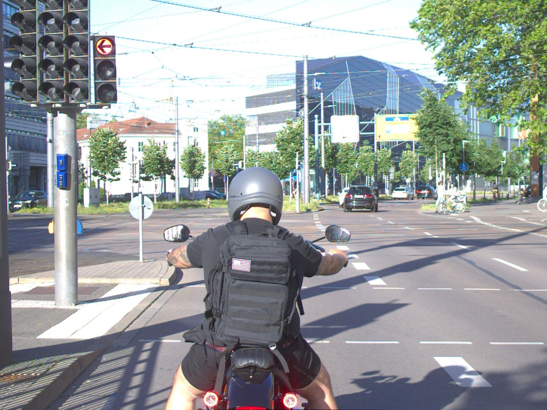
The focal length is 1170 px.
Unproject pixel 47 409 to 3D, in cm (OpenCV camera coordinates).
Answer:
(-148, 134, 772)

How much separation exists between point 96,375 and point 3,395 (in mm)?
1387

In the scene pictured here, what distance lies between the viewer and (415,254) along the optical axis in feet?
81.0

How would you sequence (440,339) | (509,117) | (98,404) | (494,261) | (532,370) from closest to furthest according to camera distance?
(98,404) → (532,370) → (440,339) → (494,261) → (509,117)

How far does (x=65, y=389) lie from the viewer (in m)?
8.33

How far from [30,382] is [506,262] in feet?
51.0

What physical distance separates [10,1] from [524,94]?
58227 mm

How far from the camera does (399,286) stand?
17.5 meters

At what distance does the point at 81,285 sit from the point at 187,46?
1980cm

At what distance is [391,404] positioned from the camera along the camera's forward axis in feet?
26.8

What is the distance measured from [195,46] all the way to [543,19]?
110 feet

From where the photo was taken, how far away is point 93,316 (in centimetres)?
1319

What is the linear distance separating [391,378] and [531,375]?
1.17m

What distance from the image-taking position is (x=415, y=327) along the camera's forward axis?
41.3ft

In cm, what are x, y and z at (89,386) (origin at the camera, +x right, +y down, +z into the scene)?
(-139, 137, 890)

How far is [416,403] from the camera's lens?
8206mm

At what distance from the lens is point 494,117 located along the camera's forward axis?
222 feet

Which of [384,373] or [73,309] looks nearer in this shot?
[384,373]

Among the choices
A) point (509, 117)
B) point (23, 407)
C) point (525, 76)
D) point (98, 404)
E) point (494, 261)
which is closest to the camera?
point (23, 407)

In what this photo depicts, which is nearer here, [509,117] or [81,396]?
[81,396]

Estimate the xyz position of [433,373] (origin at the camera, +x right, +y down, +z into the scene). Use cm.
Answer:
(131, 137, 959)

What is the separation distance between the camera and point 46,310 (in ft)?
44.3

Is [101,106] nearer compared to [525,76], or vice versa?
[101,106]
